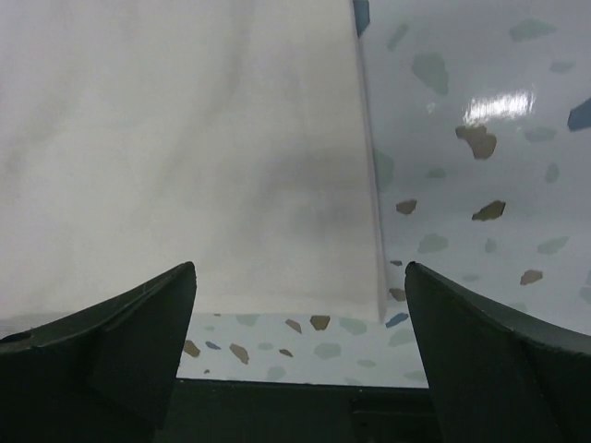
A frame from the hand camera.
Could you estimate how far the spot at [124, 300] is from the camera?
10.0 centimeters.

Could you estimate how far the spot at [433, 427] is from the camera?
24.6 centimeters.

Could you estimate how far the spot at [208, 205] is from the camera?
20.3 centimeters.

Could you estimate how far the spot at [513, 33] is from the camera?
13.4 centimeters.

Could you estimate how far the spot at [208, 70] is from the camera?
16.5 centimeters.

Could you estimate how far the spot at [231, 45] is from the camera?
15.8 centimeters.

